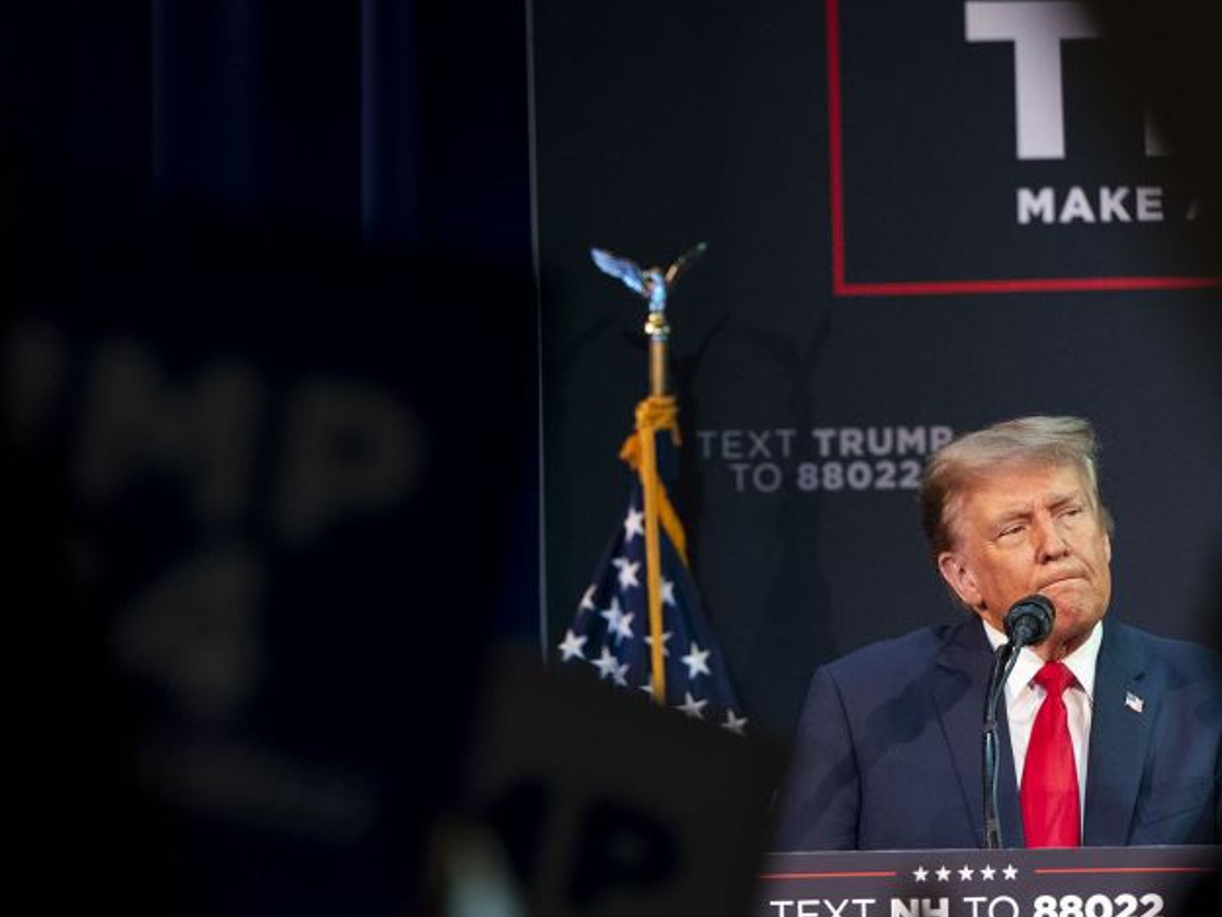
Operator: I want to know how far the microphone located at <1019, 638> is from the camera. Give it in metres.
Robot: Approximately 3.90 metres.
Operator: How far does the man in dark suit located at <1058, 695> lie from the point of view of this shot in metres?
Robot: About 4.11 metres from the camera.
